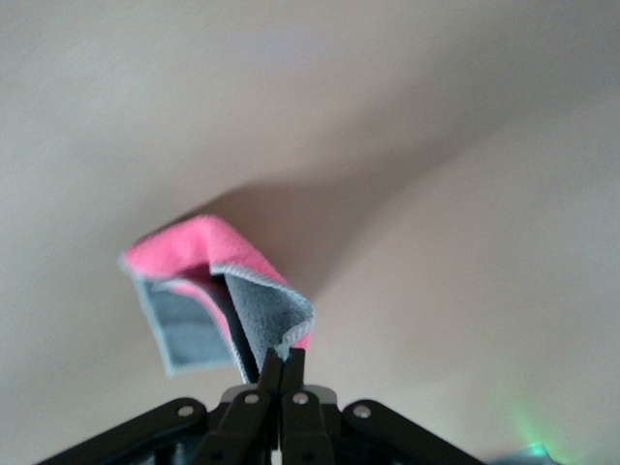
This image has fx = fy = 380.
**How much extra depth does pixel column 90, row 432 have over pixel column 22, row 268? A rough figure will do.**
It's 131 mm deeper.

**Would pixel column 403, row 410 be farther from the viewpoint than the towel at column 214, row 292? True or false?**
true

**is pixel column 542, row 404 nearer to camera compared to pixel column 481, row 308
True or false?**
false

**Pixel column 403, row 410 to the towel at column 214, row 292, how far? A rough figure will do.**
About 299 mm apart.

